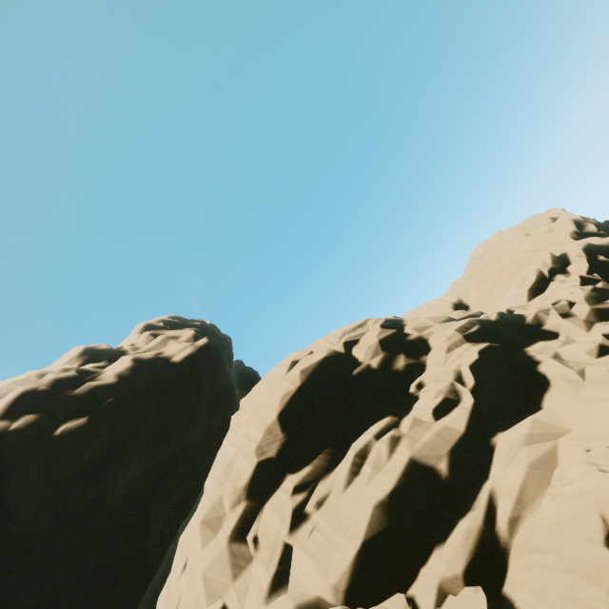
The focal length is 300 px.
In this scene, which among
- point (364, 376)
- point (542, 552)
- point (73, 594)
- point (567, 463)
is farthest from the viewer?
point (73, 594)

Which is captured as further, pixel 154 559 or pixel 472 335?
pixel 154 559

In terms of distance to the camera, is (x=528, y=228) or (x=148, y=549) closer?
(x=148, y=549)

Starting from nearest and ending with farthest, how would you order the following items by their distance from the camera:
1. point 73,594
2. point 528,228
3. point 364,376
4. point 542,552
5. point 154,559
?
point 542,552, point 364,376, point 73,594, point 154,559, point 528,228

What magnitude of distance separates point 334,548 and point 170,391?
876 inches

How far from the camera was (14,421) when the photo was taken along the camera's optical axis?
21.6 meters

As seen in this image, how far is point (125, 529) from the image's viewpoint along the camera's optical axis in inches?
769

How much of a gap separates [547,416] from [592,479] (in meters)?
4.20

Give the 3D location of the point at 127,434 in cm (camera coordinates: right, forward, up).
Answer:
(-1336, 2305, -983)

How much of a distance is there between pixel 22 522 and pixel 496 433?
2612 cm

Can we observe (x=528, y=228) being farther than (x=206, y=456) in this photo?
Yes

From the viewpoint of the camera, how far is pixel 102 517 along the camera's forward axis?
19.8 meters

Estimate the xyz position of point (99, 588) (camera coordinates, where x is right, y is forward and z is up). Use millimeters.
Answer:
(-11459, 17016, -15872)

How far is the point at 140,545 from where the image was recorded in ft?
63.9

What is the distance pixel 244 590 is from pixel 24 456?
1931 cm

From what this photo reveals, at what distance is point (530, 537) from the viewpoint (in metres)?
7.50

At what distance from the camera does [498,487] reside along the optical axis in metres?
9.31

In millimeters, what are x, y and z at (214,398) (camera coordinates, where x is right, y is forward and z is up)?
(-8993, 30453, -9374)

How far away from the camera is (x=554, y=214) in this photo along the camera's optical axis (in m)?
32.3

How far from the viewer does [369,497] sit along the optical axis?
29.6ft

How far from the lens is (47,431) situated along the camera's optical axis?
2147 centimetres

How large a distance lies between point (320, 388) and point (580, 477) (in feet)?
29.3

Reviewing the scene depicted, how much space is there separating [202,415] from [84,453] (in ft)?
29.9
